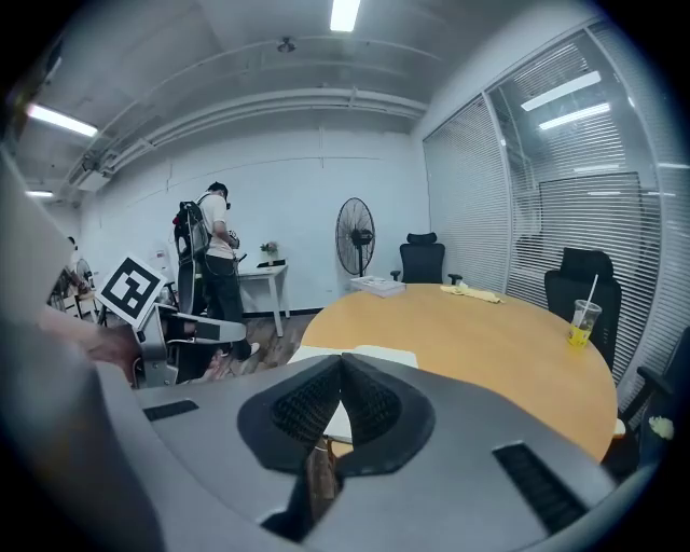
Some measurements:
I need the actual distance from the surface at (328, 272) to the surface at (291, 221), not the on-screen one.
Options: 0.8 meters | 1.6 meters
0.8 meters
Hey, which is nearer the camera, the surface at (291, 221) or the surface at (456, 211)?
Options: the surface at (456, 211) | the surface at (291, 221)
the surface at (456, 211)
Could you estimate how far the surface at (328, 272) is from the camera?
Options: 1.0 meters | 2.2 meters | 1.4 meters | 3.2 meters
2.2 meters
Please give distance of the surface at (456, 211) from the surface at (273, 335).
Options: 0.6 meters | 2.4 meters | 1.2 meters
2.4 meters
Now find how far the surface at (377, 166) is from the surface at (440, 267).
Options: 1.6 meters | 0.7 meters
1.6 meters
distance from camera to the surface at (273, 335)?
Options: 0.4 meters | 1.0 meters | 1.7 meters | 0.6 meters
1.7 meters
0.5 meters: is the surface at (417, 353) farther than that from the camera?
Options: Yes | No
No
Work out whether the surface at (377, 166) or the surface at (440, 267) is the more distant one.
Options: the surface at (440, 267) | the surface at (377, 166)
the surface at (377, 166)
